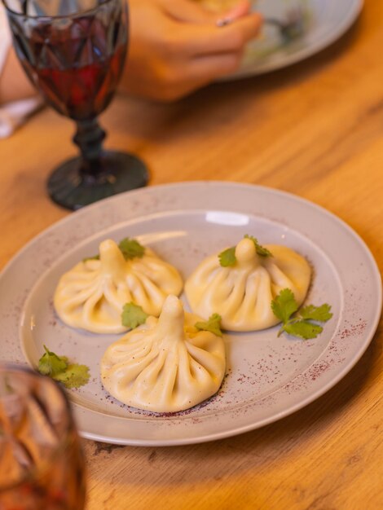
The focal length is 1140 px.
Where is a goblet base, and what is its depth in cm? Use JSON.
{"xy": [98, 183], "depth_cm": 87.4}
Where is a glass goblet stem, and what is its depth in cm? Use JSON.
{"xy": [90, 149], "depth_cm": 86.8}
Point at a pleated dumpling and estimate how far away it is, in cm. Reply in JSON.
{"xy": [114, 288], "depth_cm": 75.5}
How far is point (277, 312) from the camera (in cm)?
71.6
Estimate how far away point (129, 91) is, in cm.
95.5
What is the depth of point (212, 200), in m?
0.812
